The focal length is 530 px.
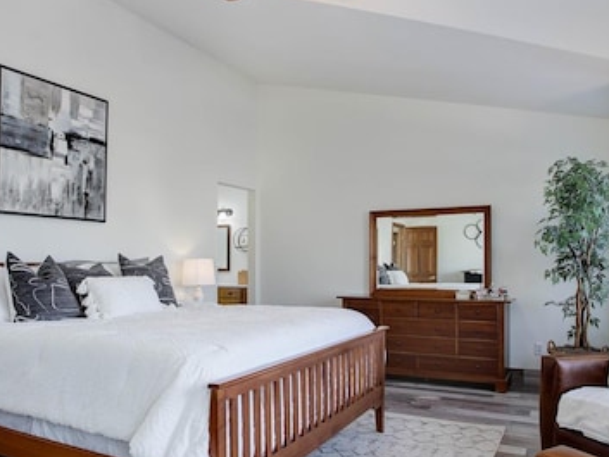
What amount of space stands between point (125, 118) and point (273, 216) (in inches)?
97.6

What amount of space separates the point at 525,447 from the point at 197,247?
3.62 meters

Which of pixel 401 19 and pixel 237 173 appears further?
pixel 237 173

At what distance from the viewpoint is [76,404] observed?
7.18ft

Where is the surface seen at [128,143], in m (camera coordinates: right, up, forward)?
(-1.64, 0.77, 4.86)

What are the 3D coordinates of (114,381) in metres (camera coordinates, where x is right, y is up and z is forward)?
(-0.80, -0.64, 2.12)

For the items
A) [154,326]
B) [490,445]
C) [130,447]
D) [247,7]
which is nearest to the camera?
[130,447]

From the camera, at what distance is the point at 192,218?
5646 millimetres

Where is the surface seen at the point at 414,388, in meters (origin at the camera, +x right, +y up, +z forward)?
(1.05, -1.57, 5.20)

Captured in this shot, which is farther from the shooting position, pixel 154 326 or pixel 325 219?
pixel 325 219

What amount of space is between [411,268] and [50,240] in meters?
3.75

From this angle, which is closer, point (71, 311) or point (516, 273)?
point (71, 311)

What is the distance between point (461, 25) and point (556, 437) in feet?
8.89

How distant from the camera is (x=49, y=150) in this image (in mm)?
4003

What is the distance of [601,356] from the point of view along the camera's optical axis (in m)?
3.21

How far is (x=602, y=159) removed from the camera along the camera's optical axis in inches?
212

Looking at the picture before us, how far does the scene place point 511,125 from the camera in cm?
574

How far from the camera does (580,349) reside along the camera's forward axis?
170 inches

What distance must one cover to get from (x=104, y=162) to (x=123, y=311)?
1617 millimetres

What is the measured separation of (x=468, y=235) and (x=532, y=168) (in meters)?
0.89

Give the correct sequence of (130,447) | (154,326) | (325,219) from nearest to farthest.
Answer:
(130,447), (154,326), (325,219)

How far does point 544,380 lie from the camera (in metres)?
3.05

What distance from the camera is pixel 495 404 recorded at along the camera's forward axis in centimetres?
463
